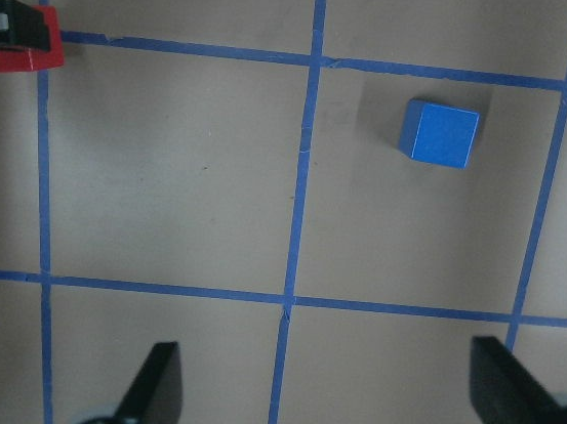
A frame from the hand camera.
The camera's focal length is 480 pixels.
1. From the fingertips, how far forward (along the gripper axis) is the red block seen at column 26, row 60? Measure in cm. Round it.
roughly 20 cm
2. Please say whether the red block seen at column 26, row 60 lies to the right of the robot's hand.
no
